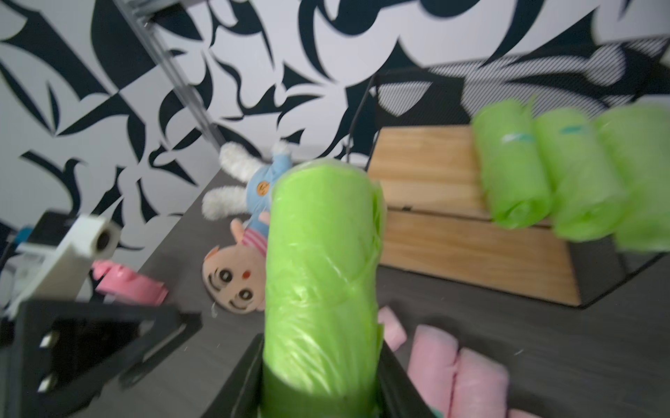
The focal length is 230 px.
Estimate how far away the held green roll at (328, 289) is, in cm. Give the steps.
Actual size ≈ 3.9 cm
Opposite edges: (265, 287), (375, 291)
Size in the image = √((375 − 265)² + (291 − 287)²) = 110 px
Depth = focal length × actual size ÷ size in the image = 230 × 3.9 ÷ 110 = 8.2 cm
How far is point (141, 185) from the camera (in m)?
0.64
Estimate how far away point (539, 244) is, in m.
0.36
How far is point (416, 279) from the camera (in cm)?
39.1
